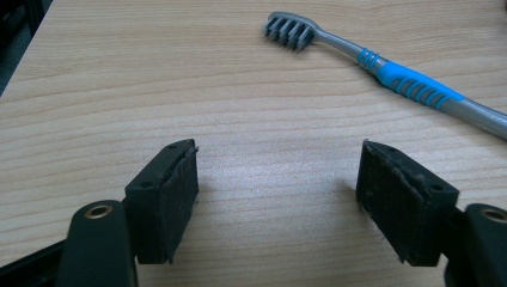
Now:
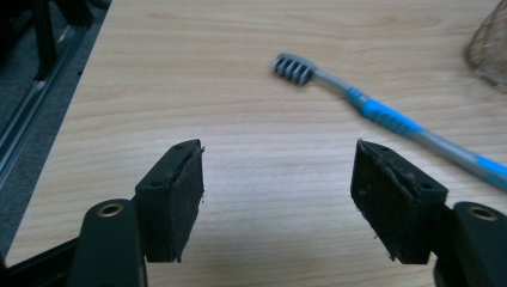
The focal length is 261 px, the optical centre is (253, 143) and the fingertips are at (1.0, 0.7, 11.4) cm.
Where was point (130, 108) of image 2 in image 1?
[85, 85]
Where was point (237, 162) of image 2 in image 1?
[217, 148]
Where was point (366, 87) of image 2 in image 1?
[383, 50]
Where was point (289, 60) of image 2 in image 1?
[284, 19]
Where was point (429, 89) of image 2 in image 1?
[464, 49]
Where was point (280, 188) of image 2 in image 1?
[273, 180]
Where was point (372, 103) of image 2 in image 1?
[392, 68]
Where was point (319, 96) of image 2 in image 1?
[324, 63]
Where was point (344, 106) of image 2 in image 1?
[355, 75]
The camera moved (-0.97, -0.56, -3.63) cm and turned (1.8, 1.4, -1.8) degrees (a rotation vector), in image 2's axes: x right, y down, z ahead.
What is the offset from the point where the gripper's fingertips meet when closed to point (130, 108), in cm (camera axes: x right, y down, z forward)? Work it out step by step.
In image 1: (85, 85)
Lens distortion: small
Without the rotation = (85, 85) rotated by (-1.8, -1.4, 1.8) degrees = (79, 87)
Shift in x = 79 - 130 = -51 px
Pixels from centre = 79 - 253 = -174 px
Depth = (focal length · move right - pixels from centre · move ahead) / shift = (261 · (-0.97) - (-174) · (-3.63)) / (-51) = (-253.17 - 631.62) / (-51) = -884.79 / (-51) = 17.3 cm
Right of the camera = (x - centre x) · depth / focal length = (130 - 253) · 17.3 / 261 = -8.2 cm
Down from the camera = (y - centre y) · depth / focal length = (108 - 143) · 17.3 / 261 = -2.3 cm
Offset = (right, down, depth) - fingertips = (-8.2, -2.3, 17.3) - (1.0, 0.7, 11.4) = (-9.2, -3.0, 5.9) cm
Would the fingertips close on that exact spot? no
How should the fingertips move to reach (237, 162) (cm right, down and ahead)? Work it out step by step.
In image 1: (217, 148)
Lens distortion: small
Without the rotation = (217, 148) rotated by (-1.8, -1.4, 1.8) degrees = (210, 155)
Shift in x = 210 - 237 = -27 px
Pixels from centre = 210 - 253 = -43 px
Depth = (focal length · move right - pixels from centre · move ahead) / shift = (261 · (-0.97) - (-43) · (-3.63)) / (-27) = (-253.17 - 156.09) / (-27) = -409.26 / (-27) = 15.2 cm
Right of the camera = (x - centre x) · depth / focal length = (237 - 253) · 15.2 / 261 = -0.9 cm
Down from the camera = (y - centre y) · depth / focal length = (162 - 143) · 15.2 / 261 = 1.1 cm
Offset = (right, down, depth) - fingertips = (-0.9, 1.1, 15.2) - (1.0, 0.7, 11.4) = (-1.9, 0.4, 3.8) cm
Would the fingertips close on that exact spot? no
